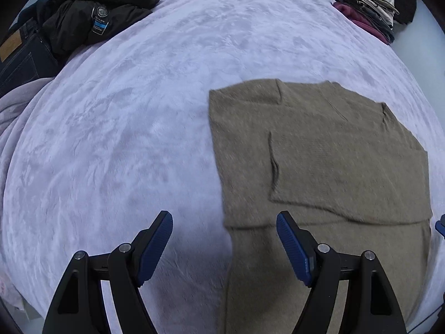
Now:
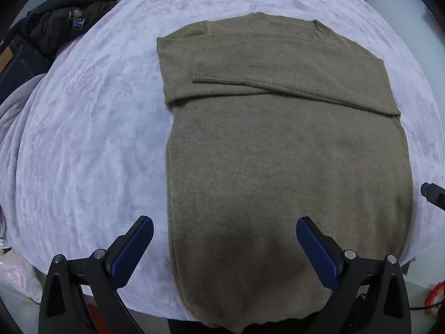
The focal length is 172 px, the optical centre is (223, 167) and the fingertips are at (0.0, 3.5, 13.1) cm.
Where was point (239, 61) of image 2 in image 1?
[325, 170]
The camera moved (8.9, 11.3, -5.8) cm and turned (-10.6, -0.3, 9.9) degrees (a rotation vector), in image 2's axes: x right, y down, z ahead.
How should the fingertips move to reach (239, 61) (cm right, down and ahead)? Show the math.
In image 1: (325, 170)
Lens distortion: too large to triangulate
Estimated depth ≈ 22.5 cm
Right of the camera ≈ 2.3 cm
Down from the camera ≈ -16.0 cm
Offset = (right, down, depth) - fingertips = (2.3, -16.0, 22.5) - (0.0, 3.5, 13.1) = (2.3, -19.5, 9.4) cm
If I closed now, would that point be between the fingertips? no
